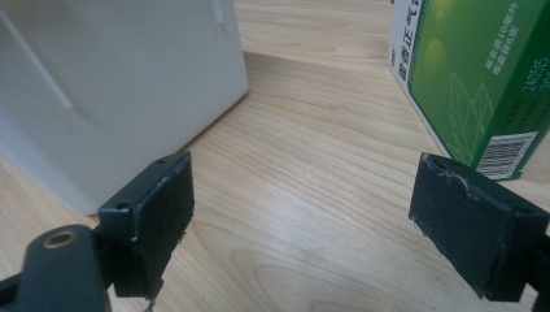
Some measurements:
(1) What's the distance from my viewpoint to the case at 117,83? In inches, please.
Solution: That's 5.6 in.
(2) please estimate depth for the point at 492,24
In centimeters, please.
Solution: Around 11.4 cm.
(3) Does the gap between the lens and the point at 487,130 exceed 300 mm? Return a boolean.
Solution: False
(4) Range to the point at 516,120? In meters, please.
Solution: Depth: 0.120 m.
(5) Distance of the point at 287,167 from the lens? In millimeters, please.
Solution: It's 177 mm away.
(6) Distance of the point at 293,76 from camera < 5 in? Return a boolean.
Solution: False
